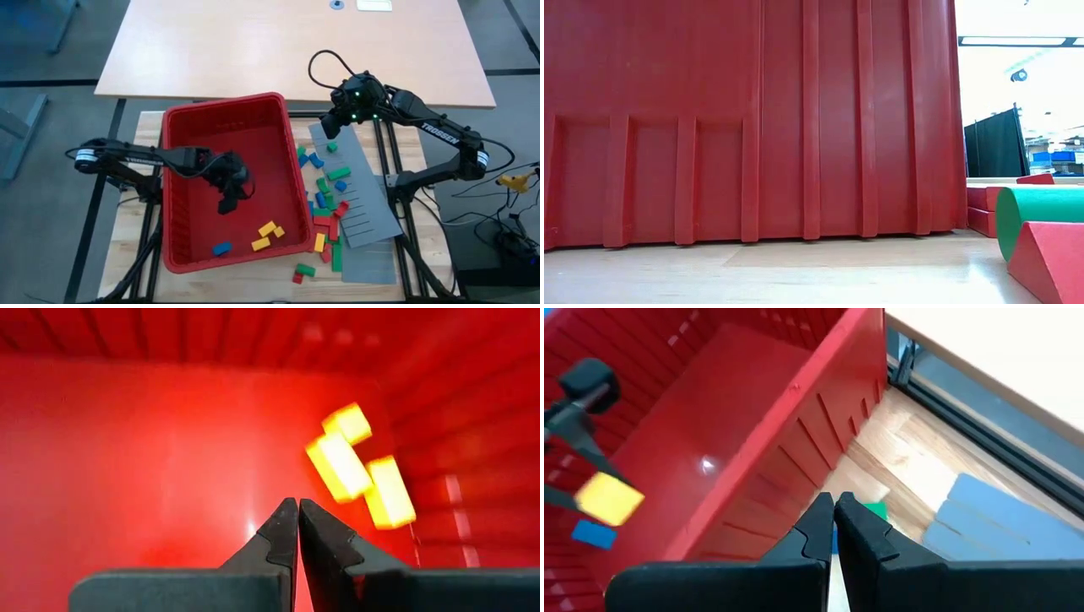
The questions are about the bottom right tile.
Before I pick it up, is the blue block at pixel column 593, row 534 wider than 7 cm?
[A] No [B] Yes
[A] No
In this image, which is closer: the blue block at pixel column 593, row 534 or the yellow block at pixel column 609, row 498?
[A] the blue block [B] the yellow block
[B] the yellow block
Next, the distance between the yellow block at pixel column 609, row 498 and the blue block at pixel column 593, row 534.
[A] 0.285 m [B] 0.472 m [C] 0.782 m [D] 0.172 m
[A] 0.285 m
